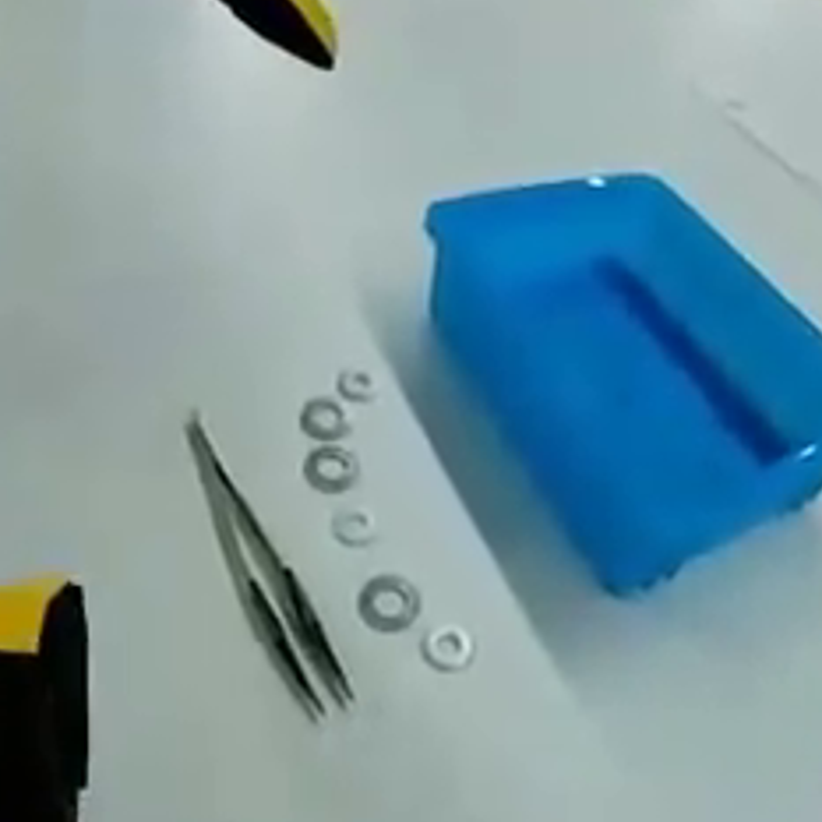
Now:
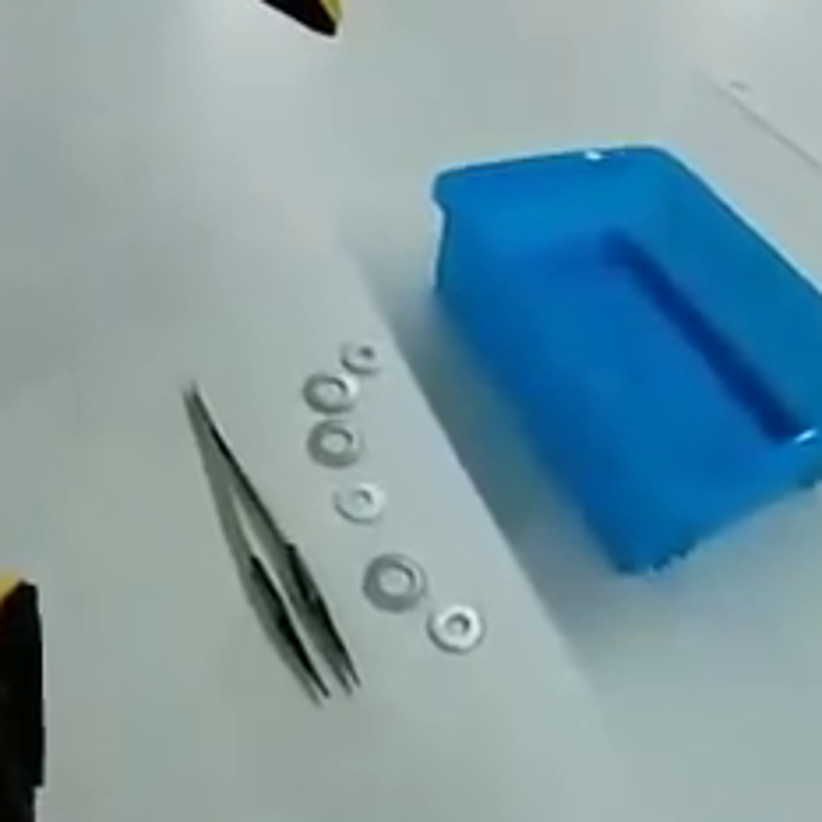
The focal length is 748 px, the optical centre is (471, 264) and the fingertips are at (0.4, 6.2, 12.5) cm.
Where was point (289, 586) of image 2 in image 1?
[287, 609]
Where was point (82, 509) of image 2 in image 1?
[88, 536]
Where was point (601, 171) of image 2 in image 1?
[592, 198]
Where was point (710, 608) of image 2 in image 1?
[697, 628]
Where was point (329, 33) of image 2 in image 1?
[327, 67]
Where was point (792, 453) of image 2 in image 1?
[779, 474]
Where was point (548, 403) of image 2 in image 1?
[538, 429]
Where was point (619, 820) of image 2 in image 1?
out of view
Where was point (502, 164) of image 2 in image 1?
[496, 193]
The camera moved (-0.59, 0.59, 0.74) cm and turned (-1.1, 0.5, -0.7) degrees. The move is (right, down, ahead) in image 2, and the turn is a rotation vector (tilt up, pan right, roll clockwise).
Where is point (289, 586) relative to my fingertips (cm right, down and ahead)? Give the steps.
Same point in image 1: (287, 609)
Lens distortion: too large to triangulate
Depth by eye ≈ 20.4 cm
Right of the camera ≈ -5.4 cm
Down from the camera ≈ 9.6 cm
Offset = (right, down, depth) - fingertips = (-5.4, 9.6, 20.4) - (0.4, 6.2, 12.5) = (-5.8, 3.4, 7.9) cm
If I closed now, would that point be between the fingertips? no
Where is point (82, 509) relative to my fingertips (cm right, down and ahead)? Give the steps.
Same point in image 1: (88, 536)
Lens distortion: too large to triangulate
Depth by eye ≈ 20.7 cm
Right of the camera ≈ -12.4 cm
Down from the camera ≈ 7.9 cm
Offset = (right, down, depth) - fingertips = (-12.4, 7.9, 20.7) - (0.4, 6.2, 12.5) = (-12.8, 1.7, 8.2) cm
If I closed now, would that point be between the fingertips? no
